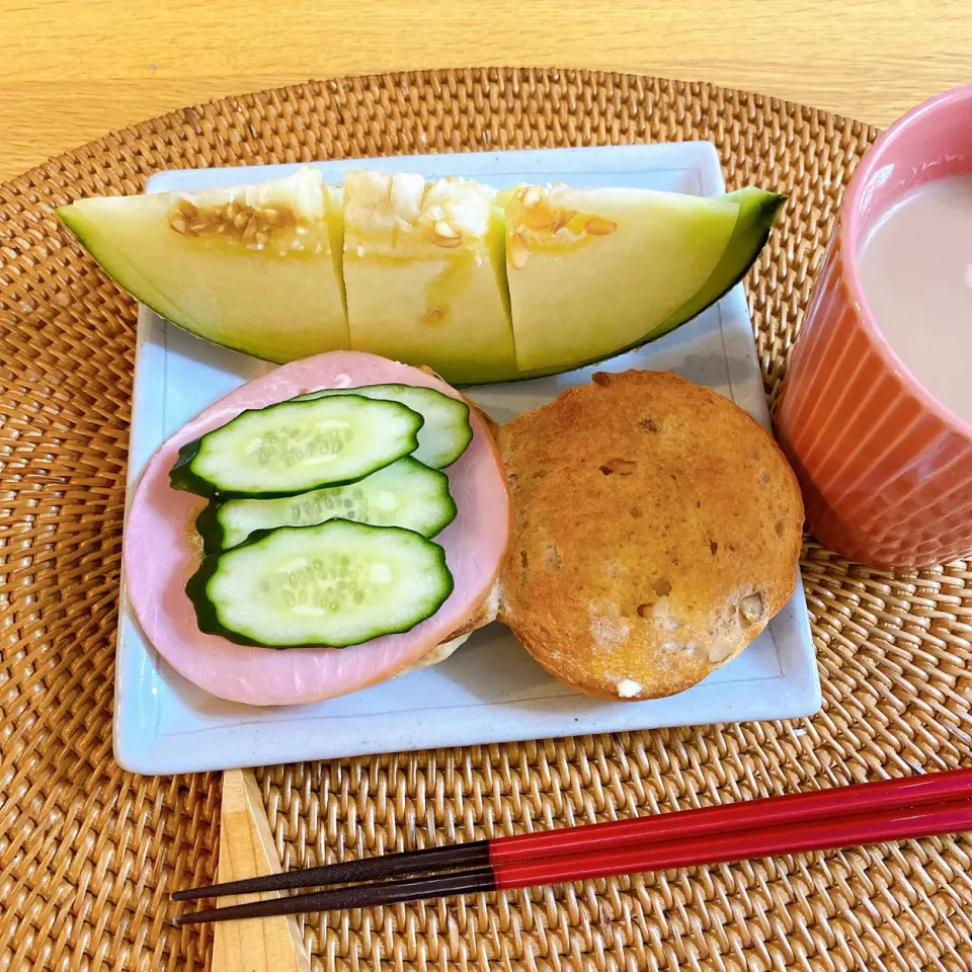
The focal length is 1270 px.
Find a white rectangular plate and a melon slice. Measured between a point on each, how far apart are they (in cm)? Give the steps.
White rectangular plate: pixel (494, 653), depth ≈ 36.6 cm
Melon slice: pixel (229, 260), depth ≈ 37.6 cm
Difference in the image plane ≈ 14.0 cm
Depth difference = 37.6 - 36.6 = 1.0 cm
Total distance = sqrt(difference in the image plane^2 + depth difference^2) = sqrt(14.0^2 + 1.0^2) = 14.0 cm
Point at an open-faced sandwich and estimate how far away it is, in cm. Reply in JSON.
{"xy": [433, 518], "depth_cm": 34.5}
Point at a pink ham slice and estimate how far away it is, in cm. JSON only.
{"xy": [303, 667], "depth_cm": 34.4}
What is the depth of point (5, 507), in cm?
40.6
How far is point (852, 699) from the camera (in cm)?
38.5
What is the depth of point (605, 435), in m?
0.36
